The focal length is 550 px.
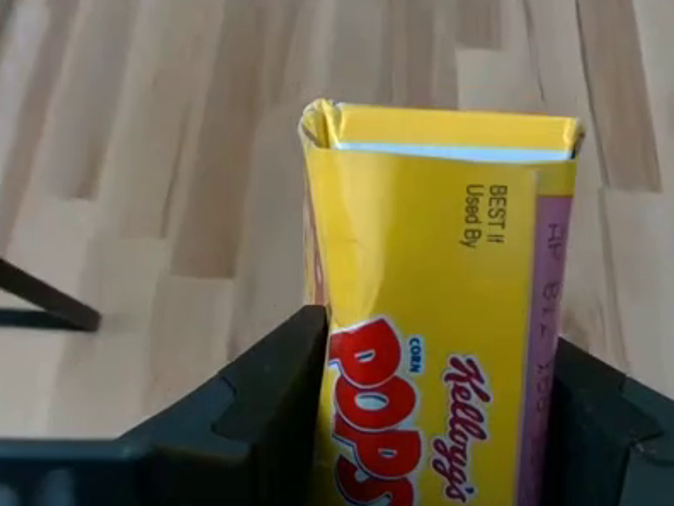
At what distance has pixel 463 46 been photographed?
1.242 feet

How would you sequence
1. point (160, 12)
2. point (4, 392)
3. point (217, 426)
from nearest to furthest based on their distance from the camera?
point (217, 426)
point (4, 392)
point (160, 12)

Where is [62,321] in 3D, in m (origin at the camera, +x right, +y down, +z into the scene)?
(-0.154, 0.038, 0.317)

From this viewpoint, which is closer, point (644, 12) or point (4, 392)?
point (4, 392)

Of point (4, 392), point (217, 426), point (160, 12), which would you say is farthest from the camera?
point (160, 12)

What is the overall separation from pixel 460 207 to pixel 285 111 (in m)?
0.315

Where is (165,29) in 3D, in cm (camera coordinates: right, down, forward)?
(-11.8, -15.5, 38.2)

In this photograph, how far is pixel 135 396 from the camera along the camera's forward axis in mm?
305

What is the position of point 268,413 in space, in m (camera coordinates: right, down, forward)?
(-0.008, 0.019, 0.065)

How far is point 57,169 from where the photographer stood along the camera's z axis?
348 millimetres

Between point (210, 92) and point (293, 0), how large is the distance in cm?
9.5

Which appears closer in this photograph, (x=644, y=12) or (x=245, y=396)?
(x=245, y=396)

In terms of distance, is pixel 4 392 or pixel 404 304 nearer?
pixel 404 304

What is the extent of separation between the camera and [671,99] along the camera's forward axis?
365 millimetres

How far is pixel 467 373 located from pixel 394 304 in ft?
0.040

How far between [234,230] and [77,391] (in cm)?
12.2

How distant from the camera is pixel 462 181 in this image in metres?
0.062

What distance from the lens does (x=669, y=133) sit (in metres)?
0.356

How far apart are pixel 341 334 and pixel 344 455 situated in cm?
1.5

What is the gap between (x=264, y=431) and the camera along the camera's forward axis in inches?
2.45

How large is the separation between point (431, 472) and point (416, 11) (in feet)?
1.250

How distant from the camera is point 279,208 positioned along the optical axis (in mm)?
340

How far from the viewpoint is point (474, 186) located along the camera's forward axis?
6.2 cm
